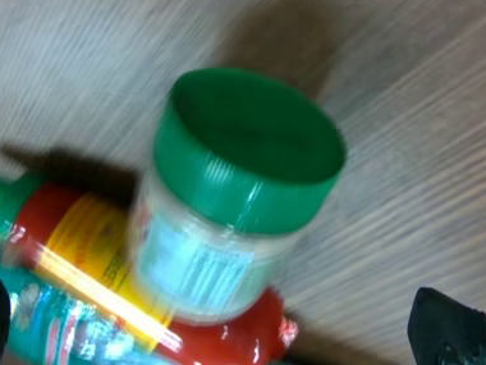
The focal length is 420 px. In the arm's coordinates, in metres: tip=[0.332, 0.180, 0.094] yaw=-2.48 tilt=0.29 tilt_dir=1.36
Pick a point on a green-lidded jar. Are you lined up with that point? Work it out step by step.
Green-lidded jar: at (248, 144)
Where the gripper would land: (239, 197)
Error right in the image ≈ 0.000 m
Error up in the image ≈ 0.011 m
Image right, in the arm's axes = (cos(yaw), sin(yaw)) = (cos(-2.48), sin(-2.48)) = (-0.789, -0.614)
Image up, in the arm's axes = (-sin(yaw), cos(yaw)) = (0.614, -0.789)
Move = error right * image right + error up * image up = 0.000 * (-0.789, -0.614) + 0.011 * (0.614, -0.789) = (0.007, -0.009) m
Goal = tip + move = (0.332, 0.180) + (0.007, -0.009) = (0.339, 0.171) m
Length of the move = sqrt(0.007^2 + (-0.009)^2) = 0.011 m
Lined up (within 0.02 m)? 0.011 < 0.02, so yes
